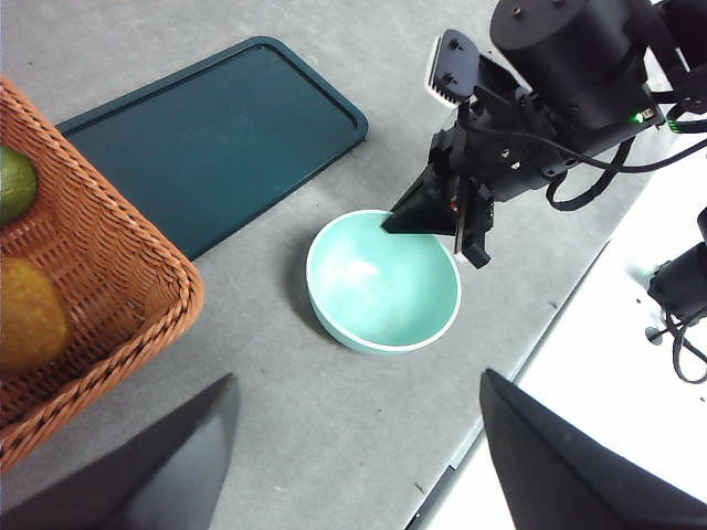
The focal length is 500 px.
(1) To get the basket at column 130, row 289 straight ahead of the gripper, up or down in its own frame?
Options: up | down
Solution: down
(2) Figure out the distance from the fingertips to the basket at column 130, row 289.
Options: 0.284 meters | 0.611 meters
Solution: 0.284 meters
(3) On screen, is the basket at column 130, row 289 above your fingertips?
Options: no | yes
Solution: yes
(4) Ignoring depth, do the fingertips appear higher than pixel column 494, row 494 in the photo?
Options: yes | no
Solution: yes
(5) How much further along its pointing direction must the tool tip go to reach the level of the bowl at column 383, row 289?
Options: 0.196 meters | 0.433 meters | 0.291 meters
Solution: 0.291 meters
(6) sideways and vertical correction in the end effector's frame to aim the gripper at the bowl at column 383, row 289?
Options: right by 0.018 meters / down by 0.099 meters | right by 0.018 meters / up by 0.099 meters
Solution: right by 0.018 meters / down by 0.099 meters
